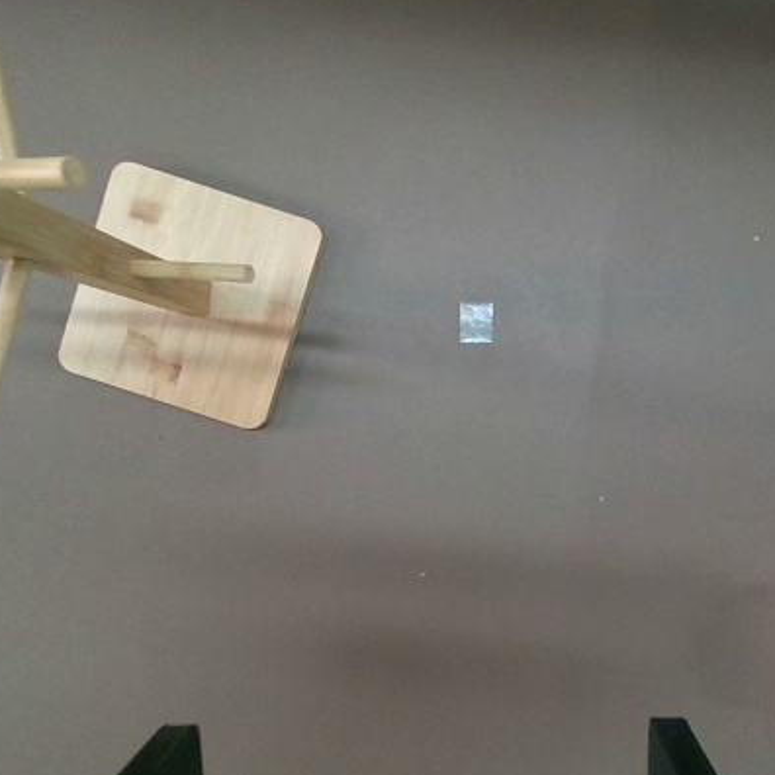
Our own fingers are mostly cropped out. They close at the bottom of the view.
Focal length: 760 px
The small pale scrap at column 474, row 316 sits 43.2 centimeters from the gripper's fingertips.
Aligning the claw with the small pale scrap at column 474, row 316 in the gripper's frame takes 0.7 centimeters to the right and 12.8 centimeters up.
